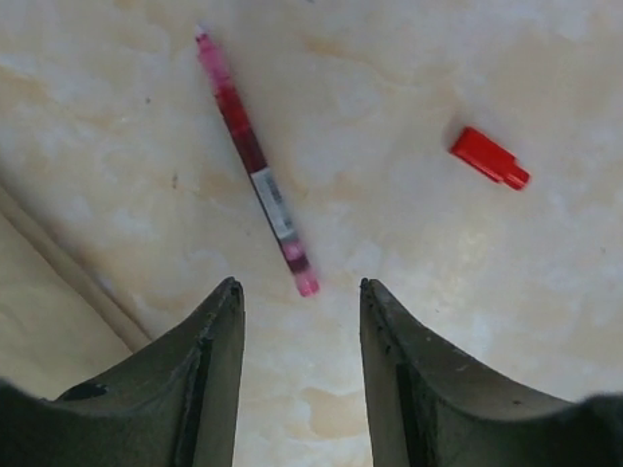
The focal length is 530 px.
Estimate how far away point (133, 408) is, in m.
0.062
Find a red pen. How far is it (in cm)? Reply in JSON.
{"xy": [211, 58], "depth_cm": 20.6}
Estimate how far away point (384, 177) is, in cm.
22.5
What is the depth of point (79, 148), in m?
0.218
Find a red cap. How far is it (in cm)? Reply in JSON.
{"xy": [474, 148], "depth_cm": 21.2}
